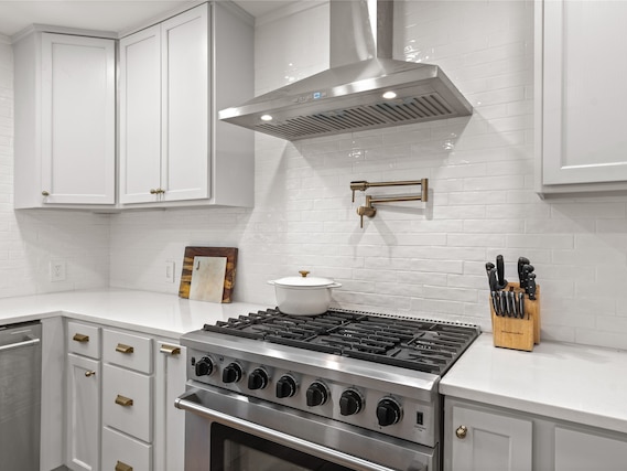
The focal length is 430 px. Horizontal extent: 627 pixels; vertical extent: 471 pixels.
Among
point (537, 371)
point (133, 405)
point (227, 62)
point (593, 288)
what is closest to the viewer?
point (537, 371)

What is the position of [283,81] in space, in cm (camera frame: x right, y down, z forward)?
(-17, -86, 241)

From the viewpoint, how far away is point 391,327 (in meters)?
1.78

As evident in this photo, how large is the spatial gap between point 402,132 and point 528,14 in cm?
66

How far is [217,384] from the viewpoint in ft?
5.44

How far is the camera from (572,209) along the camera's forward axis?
164 centimetres

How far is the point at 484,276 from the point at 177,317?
1.44 meters

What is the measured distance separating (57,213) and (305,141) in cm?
186

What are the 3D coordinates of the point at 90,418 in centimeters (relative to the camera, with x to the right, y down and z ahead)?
(-111, 91, 216)

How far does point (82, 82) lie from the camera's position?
8.70 feet

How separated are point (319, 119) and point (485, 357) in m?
1.18

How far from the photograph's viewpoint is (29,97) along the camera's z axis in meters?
2.66

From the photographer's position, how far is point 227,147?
2334mm

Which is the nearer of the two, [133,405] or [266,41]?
[133,405]

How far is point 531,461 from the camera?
1.13 m

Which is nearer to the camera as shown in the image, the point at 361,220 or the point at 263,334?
the point at 263,334

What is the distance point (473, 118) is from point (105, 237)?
105 inches

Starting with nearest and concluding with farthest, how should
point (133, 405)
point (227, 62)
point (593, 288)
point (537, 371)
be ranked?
point (537, 371), point (593, 288), point (133, 405), point (227, 62)

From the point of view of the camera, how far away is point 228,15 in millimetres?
2330

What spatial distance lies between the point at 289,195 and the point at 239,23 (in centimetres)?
100

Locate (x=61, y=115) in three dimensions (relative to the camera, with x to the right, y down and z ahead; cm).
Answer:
(-153, -73, 263)

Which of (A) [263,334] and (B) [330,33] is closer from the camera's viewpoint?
(A) [263,334]

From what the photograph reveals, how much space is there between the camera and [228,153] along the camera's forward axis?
2.34 metres
